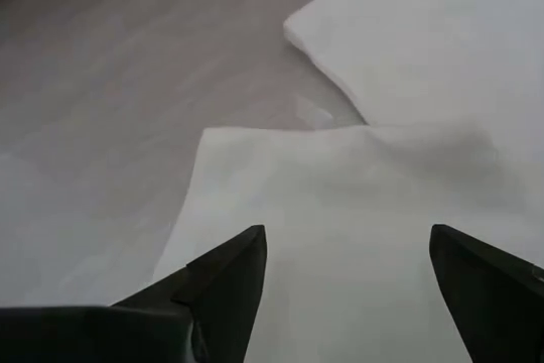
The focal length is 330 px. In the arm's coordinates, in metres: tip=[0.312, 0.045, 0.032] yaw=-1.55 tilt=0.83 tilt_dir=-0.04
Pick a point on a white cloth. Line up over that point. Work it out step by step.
White cloth: at (336, 231)
Spot straight below the gripper: (333, 271)
Error right in the picture ≈ 0.002 m
Error up in the picture ≈ 0.019 m
Picture right, in the arm's axes = (cos(yaw), sin(yaw)) = (cos(-1.55), sin(-1.55)) = (0.021, -1.000)
Picture up, in the arm's axes = (-sin(yaw), cos(yaw)) = (1.000, 0.021)
Move = error right × picture right + error up × picture up = 0.002 × (0.021, -1.000) + 0.019 × (1.000, 0.021) = (0.019, -0.002) m
Goal = tip + move = (0.312, 0.045) + (0.019, -0.002) = (0.331, 0.043) m
Length of the move = √(0.019² + (-0.002)²) = 0.019 m
Lined up already (within 0.02 m)? 0.019 < 0.02, so yes
